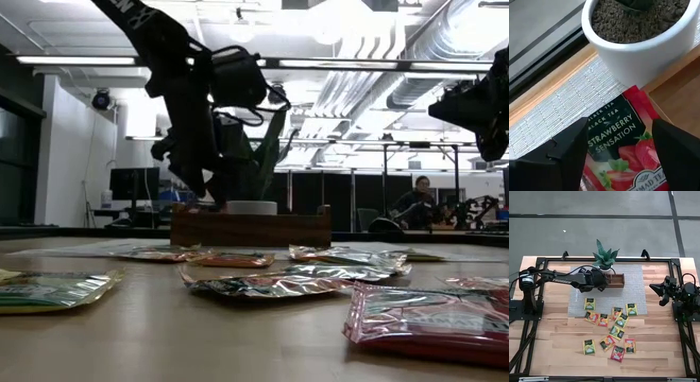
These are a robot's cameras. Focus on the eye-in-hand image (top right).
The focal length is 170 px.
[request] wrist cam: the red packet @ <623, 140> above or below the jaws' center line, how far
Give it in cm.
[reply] down 1.2
